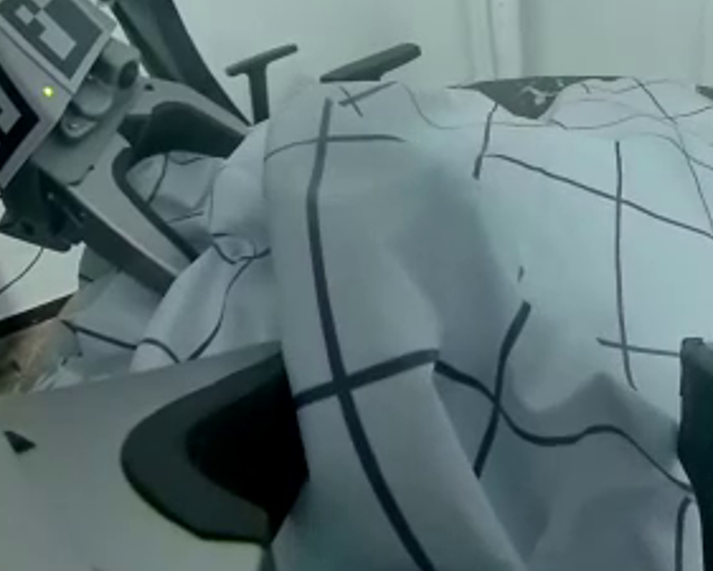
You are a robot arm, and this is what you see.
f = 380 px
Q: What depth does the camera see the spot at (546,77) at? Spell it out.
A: Nineteen inches
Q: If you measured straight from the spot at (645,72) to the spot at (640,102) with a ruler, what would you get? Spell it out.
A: Twenty-six inches
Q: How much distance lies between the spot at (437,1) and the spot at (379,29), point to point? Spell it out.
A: Ten inches
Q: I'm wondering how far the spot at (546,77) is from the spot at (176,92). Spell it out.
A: Twenty inches
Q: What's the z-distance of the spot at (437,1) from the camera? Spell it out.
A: Forty-five inches
